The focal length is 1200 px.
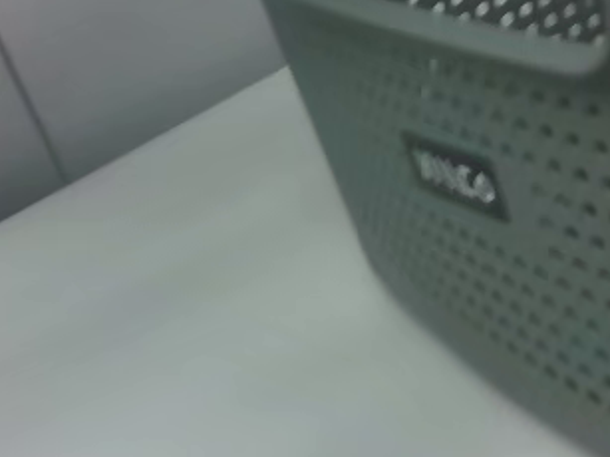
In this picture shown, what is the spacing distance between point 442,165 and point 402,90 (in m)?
0.027

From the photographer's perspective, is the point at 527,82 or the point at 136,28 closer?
the point at 527,82

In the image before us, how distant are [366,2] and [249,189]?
1.076 ft

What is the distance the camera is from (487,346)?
43.2 centimetres

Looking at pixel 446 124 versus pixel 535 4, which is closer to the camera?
pixel 446 124

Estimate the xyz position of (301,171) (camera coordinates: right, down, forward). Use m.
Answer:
(-0.002, -0.032, 0.691)

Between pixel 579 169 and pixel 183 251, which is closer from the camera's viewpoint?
pixel 579 169

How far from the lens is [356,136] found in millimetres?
453

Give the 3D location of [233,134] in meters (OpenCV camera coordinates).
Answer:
(-0.047, -0.061, 0.783)

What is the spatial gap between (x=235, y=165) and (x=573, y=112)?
1.460 feet

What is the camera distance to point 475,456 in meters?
0.430

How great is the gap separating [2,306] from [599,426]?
0.398m

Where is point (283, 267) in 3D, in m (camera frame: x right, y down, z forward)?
(-0.011, 0.019, 0.600)

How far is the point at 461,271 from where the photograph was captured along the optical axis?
1.372 ft

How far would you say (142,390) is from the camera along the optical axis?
21.61 inches

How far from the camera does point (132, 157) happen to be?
81.1 centimetres

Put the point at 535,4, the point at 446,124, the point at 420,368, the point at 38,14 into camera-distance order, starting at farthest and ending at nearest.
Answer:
the point at 38,14 → the point at 535,4 → the point at 420,368 → the point at 446,124

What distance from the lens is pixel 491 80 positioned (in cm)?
32.9

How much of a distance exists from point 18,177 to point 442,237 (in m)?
0.522

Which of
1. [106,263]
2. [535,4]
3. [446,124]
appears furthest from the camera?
[106,263]

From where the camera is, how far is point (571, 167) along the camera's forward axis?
12.54 inches

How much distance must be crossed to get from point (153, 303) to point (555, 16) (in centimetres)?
24.3

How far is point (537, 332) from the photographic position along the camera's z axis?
1.265 feet
